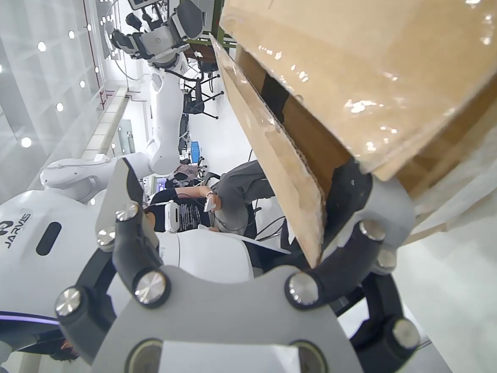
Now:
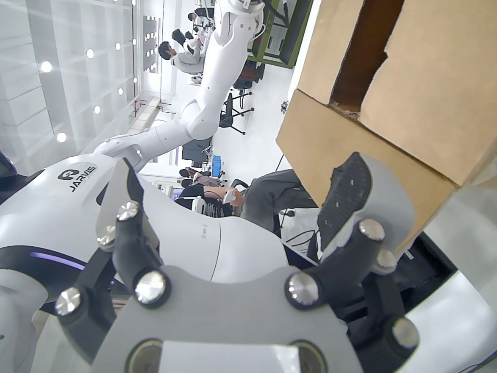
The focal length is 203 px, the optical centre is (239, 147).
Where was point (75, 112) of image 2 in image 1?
[35, 114]
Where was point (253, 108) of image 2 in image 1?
[222, 91]
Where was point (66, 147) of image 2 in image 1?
[33, 152]
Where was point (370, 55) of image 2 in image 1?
hidden
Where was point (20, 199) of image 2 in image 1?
out of view
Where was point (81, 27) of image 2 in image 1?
[28, 19]
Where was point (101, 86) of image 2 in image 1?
[59, 81]
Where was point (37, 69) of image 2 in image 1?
out of view
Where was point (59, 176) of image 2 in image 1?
out of view
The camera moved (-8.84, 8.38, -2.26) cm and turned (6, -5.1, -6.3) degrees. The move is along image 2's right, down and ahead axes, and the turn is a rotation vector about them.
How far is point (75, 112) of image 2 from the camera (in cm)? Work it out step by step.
Match in image 1: (35, 114)
Lens distortion: too large to triangulate
Depth by eye: about 449.3 cm
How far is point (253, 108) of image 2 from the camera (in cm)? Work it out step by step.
Match in image 1: (222, 91)
Lens distortion: small
Without the rotation = (222, 91) rotated by (-6, 5.1, 6.3) degrees = (245, 113)
Disparity in x = 245 - 253 = -8 px, too small to triangulate
Depth by eye: about 344.7 cm
